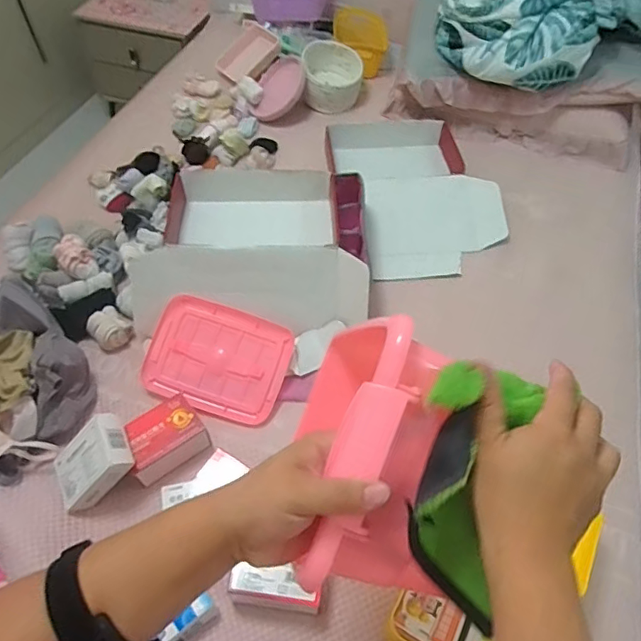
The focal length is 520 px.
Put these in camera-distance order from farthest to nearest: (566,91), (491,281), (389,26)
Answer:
(389,26) > (566,91) > (491,281)

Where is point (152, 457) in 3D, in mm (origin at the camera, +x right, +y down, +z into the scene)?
(-283, 230, 879)

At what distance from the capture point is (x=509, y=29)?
1.38 m

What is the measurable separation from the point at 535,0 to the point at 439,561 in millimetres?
1505

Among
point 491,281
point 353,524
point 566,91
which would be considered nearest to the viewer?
point 353,524

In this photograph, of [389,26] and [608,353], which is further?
[389,26]

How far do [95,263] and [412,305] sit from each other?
714 mm

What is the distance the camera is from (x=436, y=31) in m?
1.48

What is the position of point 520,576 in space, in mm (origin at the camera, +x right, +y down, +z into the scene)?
(111, 141, 290)

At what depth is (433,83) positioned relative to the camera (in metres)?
1.50

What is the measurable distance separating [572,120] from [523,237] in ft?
1.46

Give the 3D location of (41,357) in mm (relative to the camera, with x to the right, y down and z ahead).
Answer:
(-508, 66, 954)

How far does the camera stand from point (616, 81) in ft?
4.67

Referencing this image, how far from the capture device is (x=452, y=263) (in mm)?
1258

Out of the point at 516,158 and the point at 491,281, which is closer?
the point at 491,281

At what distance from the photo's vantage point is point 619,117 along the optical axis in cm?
145.8

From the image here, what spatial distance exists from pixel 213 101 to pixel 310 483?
5.205ft

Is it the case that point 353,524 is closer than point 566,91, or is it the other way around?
point 353,524

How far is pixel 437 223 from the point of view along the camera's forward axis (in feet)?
4.30

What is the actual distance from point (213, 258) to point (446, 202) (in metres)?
0.64

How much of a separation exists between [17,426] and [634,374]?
1204mm

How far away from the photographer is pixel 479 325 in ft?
3.88

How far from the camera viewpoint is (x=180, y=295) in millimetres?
1050
